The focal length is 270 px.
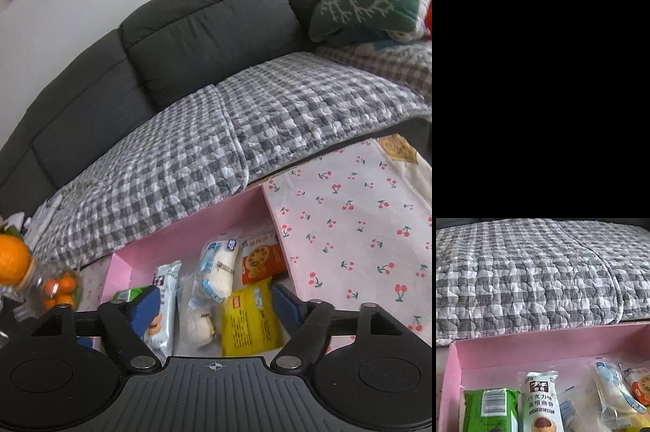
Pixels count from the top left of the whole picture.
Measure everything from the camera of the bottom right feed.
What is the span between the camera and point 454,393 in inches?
10.76

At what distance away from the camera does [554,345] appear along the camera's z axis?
0.331 m

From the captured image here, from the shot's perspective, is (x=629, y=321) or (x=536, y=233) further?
(x=536, y=233)

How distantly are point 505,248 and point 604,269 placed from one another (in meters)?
0.196

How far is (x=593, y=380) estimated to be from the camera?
27.4cm

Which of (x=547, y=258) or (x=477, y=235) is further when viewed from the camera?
(x=477, y=235)

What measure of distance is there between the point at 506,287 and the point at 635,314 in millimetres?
194

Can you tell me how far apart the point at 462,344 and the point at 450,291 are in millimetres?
104

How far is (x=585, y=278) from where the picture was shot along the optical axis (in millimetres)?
406

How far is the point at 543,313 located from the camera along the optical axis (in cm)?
37.3

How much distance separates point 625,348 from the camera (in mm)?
347

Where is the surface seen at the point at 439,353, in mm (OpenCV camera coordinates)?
(-140, 35, 349)

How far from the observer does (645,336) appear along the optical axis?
1.116 ft

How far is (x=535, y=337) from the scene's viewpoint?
12.67 inches

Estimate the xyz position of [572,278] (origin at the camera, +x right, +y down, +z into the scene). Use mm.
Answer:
(43, -70, 404)

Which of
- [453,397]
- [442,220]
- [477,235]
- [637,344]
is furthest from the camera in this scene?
[442,220]

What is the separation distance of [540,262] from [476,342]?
19.0 cm

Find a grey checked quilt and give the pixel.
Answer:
[518, 281]
